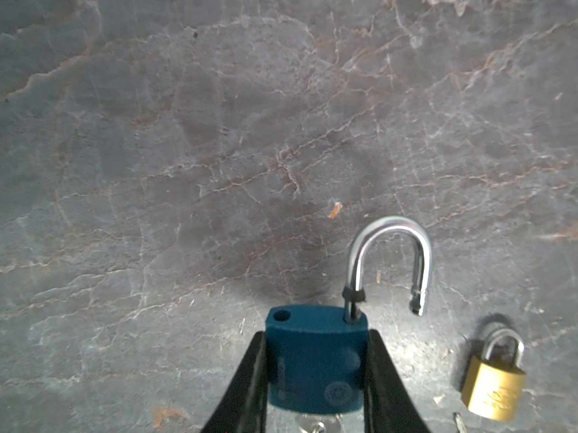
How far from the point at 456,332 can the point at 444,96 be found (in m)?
0.115

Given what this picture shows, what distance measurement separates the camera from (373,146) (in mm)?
116

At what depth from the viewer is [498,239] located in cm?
11.5

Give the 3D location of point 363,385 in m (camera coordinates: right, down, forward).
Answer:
(0.027, 0.056, 0.085)

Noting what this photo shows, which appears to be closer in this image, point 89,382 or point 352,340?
point 352,340

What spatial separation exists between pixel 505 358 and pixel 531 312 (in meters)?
0.027

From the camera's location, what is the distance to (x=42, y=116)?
0.432ft

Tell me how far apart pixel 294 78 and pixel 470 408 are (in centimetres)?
17.9

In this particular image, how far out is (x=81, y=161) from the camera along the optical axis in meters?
0.132

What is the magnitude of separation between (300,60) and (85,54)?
0.343 ft

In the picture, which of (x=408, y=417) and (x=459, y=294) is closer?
(x=408, y=417)

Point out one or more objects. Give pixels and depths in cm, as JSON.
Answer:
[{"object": "grey stone-look tabletop", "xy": [149, 150], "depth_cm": 12.8}, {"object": "blue-bodied padlock", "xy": [315, 360], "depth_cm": 8.7}, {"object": "small brass padlock", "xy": [494, 390], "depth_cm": 11.3}]

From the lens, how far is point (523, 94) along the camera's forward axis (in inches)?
4.18

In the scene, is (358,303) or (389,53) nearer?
(358,303)

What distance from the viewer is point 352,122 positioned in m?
0.116

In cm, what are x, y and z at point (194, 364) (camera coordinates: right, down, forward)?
(-5.0, 7.5, 13.9)

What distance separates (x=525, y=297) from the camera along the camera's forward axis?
11.7 centimetres

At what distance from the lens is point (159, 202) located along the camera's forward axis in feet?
0.428
